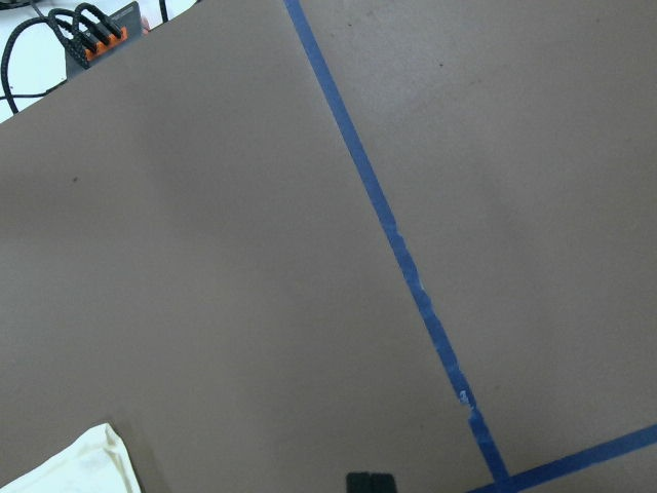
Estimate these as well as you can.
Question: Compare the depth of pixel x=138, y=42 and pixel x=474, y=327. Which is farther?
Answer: pixel x=138, y=42

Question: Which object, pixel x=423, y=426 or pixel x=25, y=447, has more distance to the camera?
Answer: pixel x=25, y=447

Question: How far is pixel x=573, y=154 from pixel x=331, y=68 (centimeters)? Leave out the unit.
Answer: 17.4

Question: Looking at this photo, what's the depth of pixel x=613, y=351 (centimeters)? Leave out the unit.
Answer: 28.9

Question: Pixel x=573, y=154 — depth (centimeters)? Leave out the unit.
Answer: 30.2

